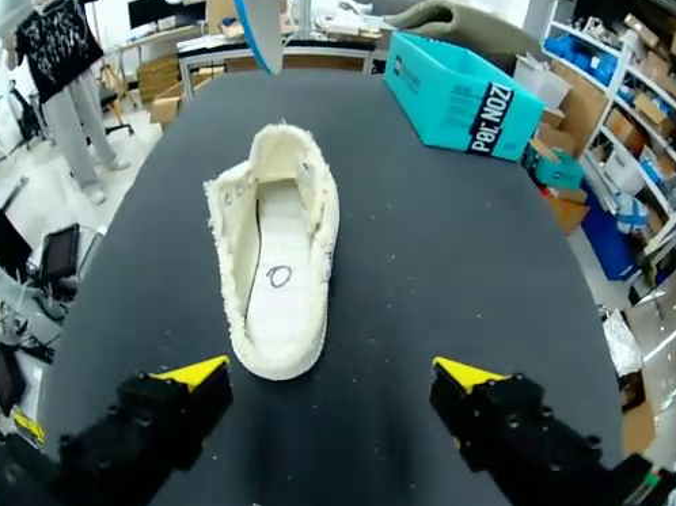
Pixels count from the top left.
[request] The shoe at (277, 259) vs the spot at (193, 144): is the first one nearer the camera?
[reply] Yep.
